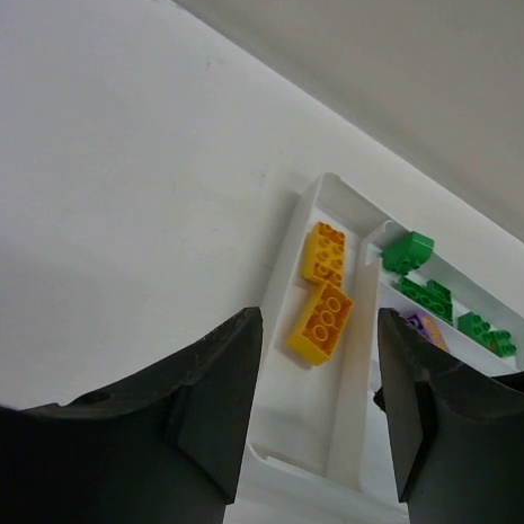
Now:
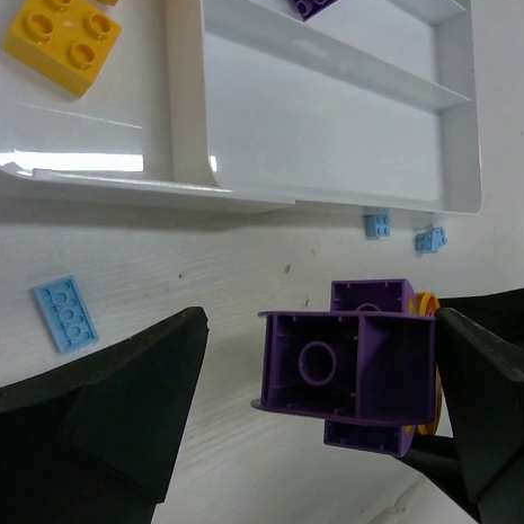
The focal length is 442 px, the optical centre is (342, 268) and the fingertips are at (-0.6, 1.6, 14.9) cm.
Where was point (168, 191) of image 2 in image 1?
[318, 484]
